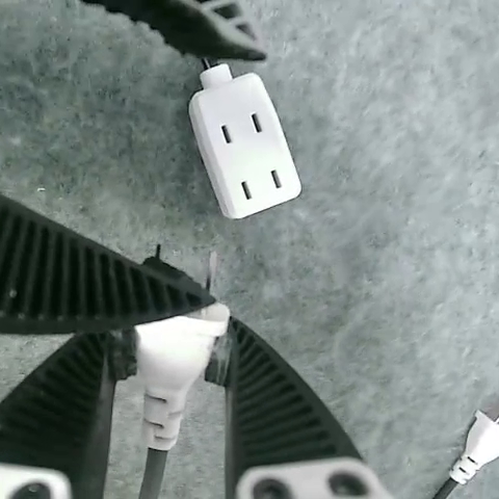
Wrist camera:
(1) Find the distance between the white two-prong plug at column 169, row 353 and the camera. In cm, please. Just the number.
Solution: 12.2
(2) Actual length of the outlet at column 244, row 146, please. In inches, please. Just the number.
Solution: 2.4
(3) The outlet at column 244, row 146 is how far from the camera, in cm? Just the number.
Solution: 18.4
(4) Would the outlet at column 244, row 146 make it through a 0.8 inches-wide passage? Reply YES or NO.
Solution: NO.
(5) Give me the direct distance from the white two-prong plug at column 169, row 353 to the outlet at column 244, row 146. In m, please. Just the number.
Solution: 0.095
